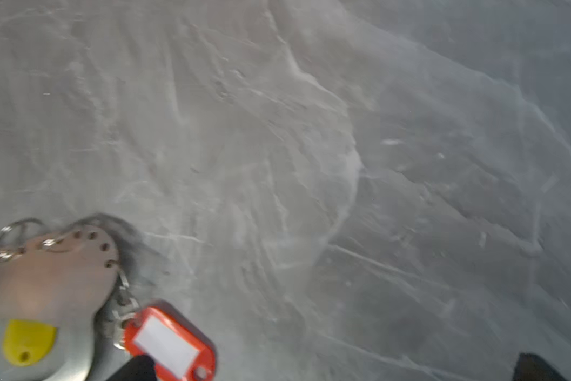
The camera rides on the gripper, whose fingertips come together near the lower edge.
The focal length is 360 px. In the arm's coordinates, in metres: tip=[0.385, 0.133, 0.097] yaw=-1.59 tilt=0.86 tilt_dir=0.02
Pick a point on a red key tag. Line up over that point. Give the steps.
Red key tag: at (173, 350)
Spot straight below the gripper: (339, 350)
Offset right in the image ≈ -0.080 m
Offset up in the image ≈ 0.000 m
Image right, in the arm's axes = (cos(yaw), sin(yaw)) = (cos(-1.59), sin(-1.59)) = (-0.019, -1.000)
Image up, in the arm's axes = (-sin(yaw), cos(yaw)) = (1.000, -0.019)
Move = offset right * image right + offset up * image up = -0.080 * (-0.019, -1.000) + 0.000 * (1.000, -0.019) = (0.002, 0.080) m
Goal = tip + move = (0.385, 0.133) + (0.002, 0.080) = (0.387, 0.213) m
Length of the move = sqrt(0.002^2 + 0.080^2) = 0.080 m
Lined up before the move (within 0.02 m)? 0.080 >= 0.02, so no
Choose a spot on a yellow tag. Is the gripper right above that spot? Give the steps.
Yellow tag: at (29, 339)
Spot straight below the gripper: (339, 350)
Offset right in the image ≈ -0.154 m
Offset up in the image ≈ 0.005 m
Image right, in the arm's axes = (cos(yaw), sin(yaw)) = (cos(-1.59), sin(-1.59)) = (-0.019, -1.000)
Image up, in the arm's axes = (-sin(yaw), cos(yaw)) = (1.000, -0.019)
Move = offset right * image right + offset up * image up = -0.154 * (-0.019, -1.000) + 0.005 * (1.000, -0.019) = (0.008, 0.154) m
Goal = tip + move = (0.385, 0.133) + (0.008, 0.154) = (0.393, 0.287) m
Length of the move = sqrt(0.008^2 + 0.154^2) = 0.154 m
Lined up (within 0.02 m)? 0.154 >= 0.02, so no
